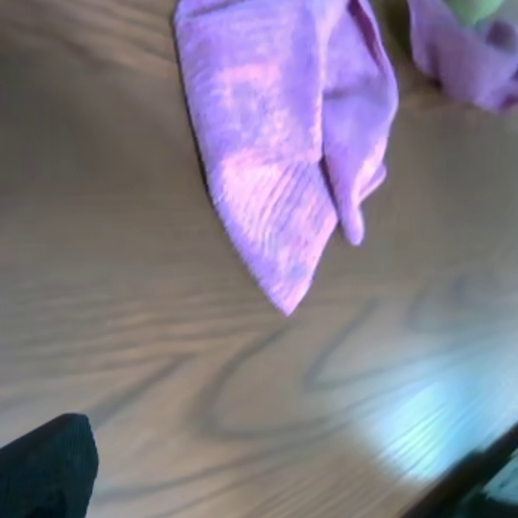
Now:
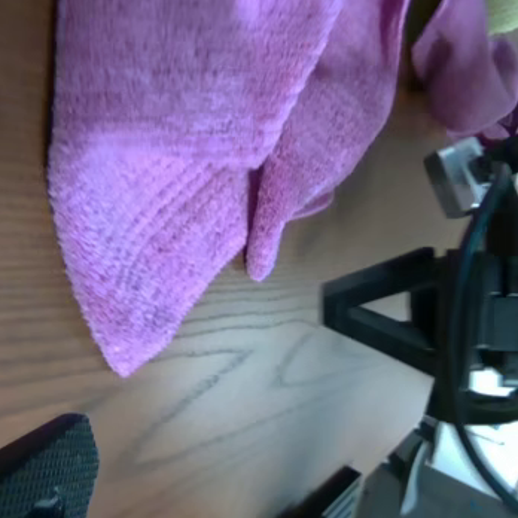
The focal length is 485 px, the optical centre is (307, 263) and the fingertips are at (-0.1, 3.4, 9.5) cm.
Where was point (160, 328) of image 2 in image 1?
[299, 278]
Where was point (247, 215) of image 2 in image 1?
[330, 197]
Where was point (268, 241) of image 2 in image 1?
[350, 210]
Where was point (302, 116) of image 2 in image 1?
[336, 122]
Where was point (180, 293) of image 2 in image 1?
[305, 256]
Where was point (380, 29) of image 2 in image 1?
[370, 55]
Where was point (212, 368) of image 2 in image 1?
[351, 312]
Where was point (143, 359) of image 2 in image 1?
[296, 300]
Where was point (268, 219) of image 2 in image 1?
[343, 193]
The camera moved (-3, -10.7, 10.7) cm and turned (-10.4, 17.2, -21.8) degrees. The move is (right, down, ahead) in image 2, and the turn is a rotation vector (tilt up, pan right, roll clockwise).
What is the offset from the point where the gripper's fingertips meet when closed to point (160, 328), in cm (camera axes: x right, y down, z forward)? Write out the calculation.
In image 1: (299, 278)
Lens distortion: small
Without the rotation = (299, 278) rotated by (10.4, -17.2, 21.8) degrees = (162, 156)
Parallax in y = 156 - 328 = -172 px
Pixels from centre = 156 - 263 = -107 px
Depth = (focal length * move down - pixels from centre * move ahead) / parallax = (485 * (-10.7) - (-107) * 10.7) / (-172) = (-5189.5 - (-1144.9)) / (-172) = -4044.6 / (-172) = 23.5 cm
Right of the camera = (x - centre x) * depth / focal length = (160 - 307) * 23.5 / 485 = -7.1 cm
Down from the camera = (y - centre y) * depth / focal length = (328 - 263) * 23.5 / 485 = 3.1 cm
Offset = (right, down, depth) - fingertips = (-7.1, 3.1, 23.5) - (-0.1, 3.4, 9.5) = (-7.0, -0.3, 14.0) cm
Between the fingers? no
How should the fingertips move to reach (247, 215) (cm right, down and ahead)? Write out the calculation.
In image 1: (330, 197)
Lens distortion: small
Without the rotation = (330, 197) rotated by (10.4, -17.2, 21.8) degrees = (225, 89)
Parallax in y = 89 - 215 = -126 px
Pixels from centre = 89 - 263 = -174 px
Depth = (focal length * move down - pixels from centre * move ahead) / parallax = (485 * (-10.7) - (-174) * 10.7) / (-126) = (-5189.5 - (-1861.8)) / (-126) = -3327.7 / (-126) = 26.4 cm
Right of the camera = (x - centre x) * depth / focal length = (247 - 307) * 26.4 / 485 = -3.3 cm
Down from the camera = (y - centre y) * depth / focal length = (215 - 263) * 26.4 / 485 = -2.6 cm
Offset = (right, down, depth) - fingertips = (-3.3, -2.6, 26.4) - (-0.1, 3.4, 9.5) = (-3.2, -6.0, 16.9) cm
Between the fingers? no
